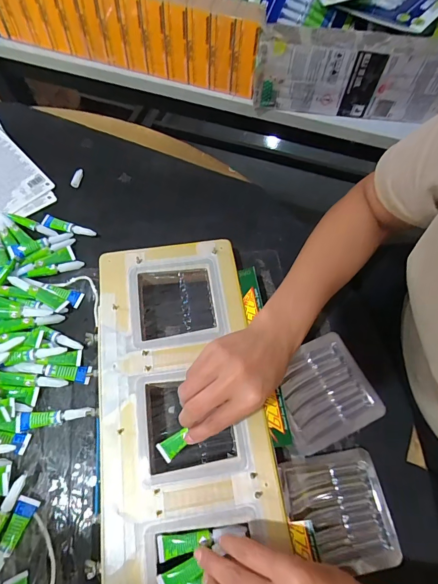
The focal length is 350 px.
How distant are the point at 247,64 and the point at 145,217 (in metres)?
0.301

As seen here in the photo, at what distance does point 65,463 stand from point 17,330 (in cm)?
16.0

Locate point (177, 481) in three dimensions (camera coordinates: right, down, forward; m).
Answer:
(-0.040, 0.182, 0.333)

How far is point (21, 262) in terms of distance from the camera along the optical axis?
0.459 meters

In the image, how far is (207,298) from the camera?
0.422 m

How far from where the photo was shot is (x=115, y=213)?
50.8cm

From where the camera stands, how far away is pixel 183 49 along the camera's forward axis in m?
0.568

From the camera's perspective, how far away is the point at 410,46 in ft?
1.625

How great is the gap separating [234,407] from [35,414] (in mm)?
235

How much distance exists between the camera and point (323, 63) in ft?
1.662

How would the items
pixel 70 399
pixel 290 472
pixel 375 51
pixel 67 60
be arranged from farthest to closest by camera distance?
pixel 67 60
pixel 375 51
pixel 70 399
pixel 290 472

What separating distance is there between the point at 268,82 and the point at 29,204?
0.408 meters

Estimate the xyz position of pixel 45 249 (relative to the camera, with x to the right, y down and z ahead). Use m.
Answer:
(-0.233, -0.058, 0.465)

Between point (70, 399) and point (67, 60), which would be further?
point (67, 60)

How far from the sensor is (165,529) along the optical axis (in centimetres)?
31.8

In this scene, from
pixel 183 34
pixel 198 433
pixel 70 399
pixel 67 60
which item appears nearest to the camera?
pixel 198 433

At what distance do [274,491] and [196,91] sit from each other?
610 mm

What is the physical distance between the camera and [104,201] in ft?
1.699

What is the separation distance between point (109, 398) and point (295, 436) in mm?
197

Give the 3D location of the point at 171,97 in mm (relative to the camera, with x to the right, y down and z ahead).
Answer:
(-87, -358, 637)

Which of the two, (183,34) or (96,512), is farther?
(183,34)

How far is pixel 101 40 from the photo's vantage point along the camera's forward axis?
0.599 meters

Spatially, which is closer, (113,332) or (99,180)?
(113,332)
